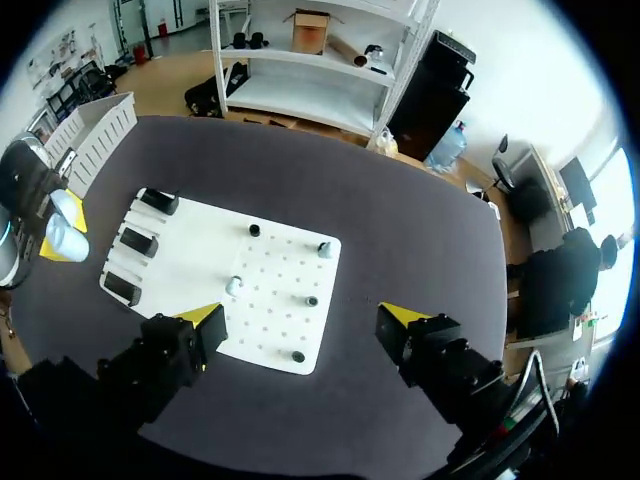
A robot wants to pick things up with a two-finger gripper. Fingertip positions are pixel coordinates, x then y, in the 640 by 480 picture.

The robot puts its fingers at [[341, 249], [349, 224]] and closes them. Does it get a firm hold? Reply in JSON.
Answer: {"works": false, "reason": "misses"}

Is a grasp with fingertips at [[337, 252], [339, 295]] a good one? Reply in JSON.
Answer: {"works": false, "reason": "slips"}

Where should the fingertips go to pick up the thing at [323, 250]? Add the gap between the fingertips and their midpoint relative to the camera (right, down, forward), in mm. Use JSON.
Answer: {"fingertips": [[325, 237], [325, 267]], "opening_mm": 36, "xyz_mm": [20, 21, 239]}

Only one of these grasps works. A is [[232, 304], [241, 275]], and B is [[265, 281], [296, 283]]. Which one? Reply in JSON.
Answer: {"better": "A", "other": "misses"}

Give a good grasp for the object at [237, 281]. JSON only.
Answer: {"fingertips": [[222, 288], [252, 291]]}

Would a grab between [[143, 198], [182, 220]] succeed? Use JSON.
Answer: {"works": true}

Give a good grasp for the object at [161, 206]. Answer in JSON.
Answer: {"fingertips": [[156, 219], [171, 192]]}

